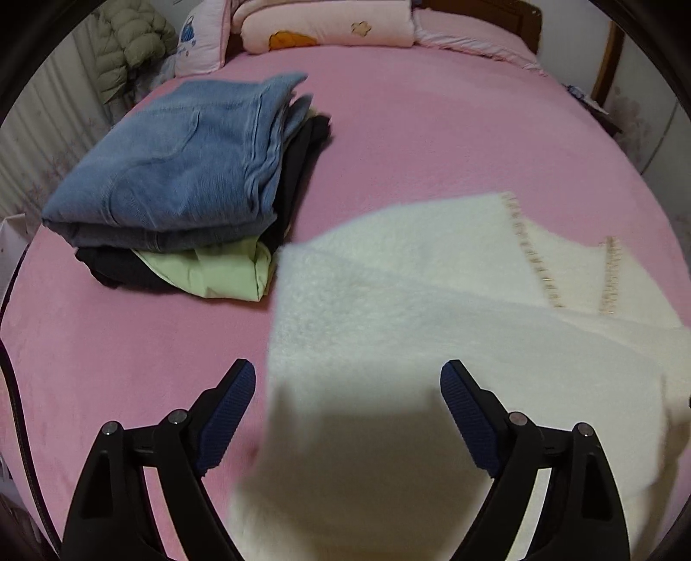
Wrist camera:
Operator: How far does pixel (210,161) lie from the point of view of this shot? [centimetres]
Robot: 18.2 centimetres
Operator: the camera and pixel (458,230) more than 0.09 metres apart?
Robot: yes
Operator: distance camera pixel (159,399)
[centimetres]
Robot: 16.2 centimetres
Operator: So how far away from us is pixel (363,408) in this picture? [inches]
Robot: 6.0 inches
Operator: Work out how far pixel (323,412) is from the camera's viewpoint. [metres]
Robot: 0.154 metres
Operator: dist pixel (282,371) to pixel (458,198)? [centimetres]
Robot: 21.1 centimetres
